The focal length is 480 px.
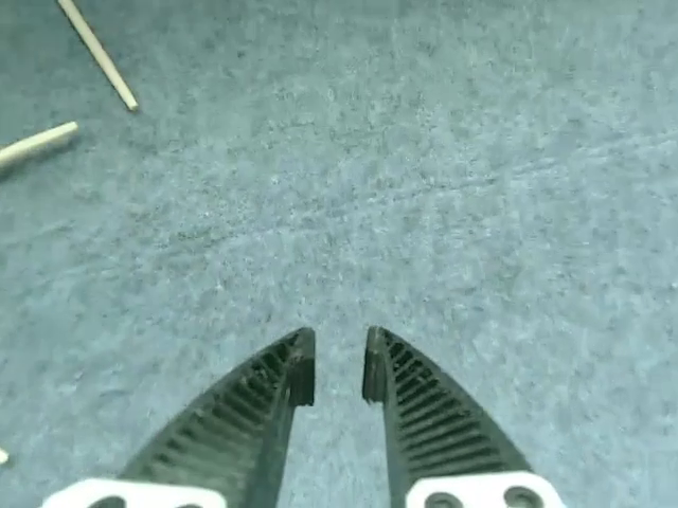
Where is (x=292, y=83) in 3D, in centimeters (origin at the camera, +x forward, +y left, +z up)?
(24.8, 2.2, 8.9)

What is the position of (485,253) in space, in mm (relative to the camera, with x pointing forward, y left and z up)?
(251, -79, 1)

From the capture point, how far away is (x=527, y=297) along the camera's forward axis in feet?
0.825

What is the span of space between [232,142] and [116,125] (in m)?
0.056

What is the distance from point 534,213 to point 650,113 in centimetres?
9.3

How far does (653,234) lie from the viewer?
10.35 inches

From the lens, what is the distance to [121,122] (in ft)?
0.772

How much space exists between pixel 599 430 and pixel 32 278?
289 millimetres

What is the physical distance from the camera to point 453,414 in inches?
3.76

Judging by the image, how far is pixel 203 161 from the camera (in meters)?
0.238

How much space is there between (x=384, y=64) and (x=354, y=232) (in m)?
0.092

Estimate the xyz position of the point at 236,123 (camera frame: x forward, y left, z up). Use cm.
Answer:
(24.2, 5.0, 6.7)

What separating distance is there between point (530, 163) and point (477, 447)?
0.208m

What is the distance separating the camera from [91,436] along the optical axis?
22.0 centimetres

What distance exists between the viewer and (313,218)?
0.797 ft

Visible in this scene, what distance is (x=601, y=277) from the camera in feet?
0.843

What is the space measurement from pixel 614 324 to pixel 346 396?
0.147m

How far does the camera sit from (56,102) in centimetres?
23.2
